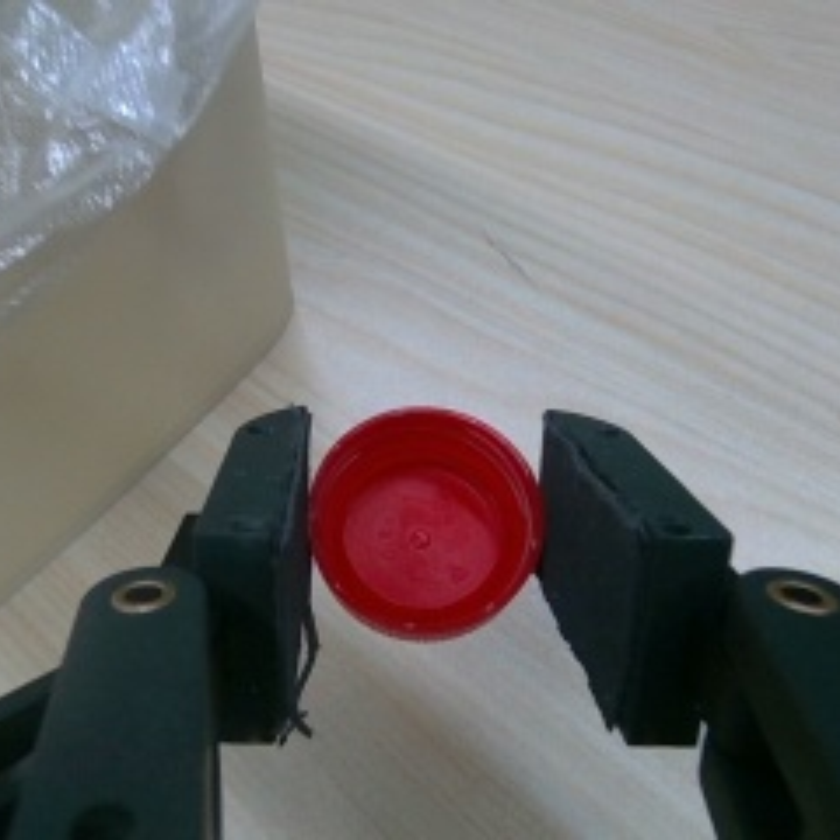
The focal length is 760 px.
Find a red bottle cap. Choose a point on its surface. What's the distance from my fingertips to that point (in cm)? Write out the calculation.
Where the fingertips would meet: at (419, 463), depth ≈ 11.2 cm
Red bottle cap: at (425, 498), depth ≈ 9.7 cm
Forward = object depth - fingertip depth = 9.7 - 11.2 = -1.5 cm
Right of the fingertips ≈ 0.0 cm
Down from the fingertips ≈ 0.4 cm
Total distance = sqrt(forward^2 + right^2 + down^2) = sqrt((-1.5)^2 + 0.0^2 + 0.4^2) = 1.6 cm
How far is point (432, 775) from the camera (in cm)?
13.6
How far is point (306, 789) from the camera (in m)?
0.14
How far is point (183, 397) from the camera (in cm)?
17.2
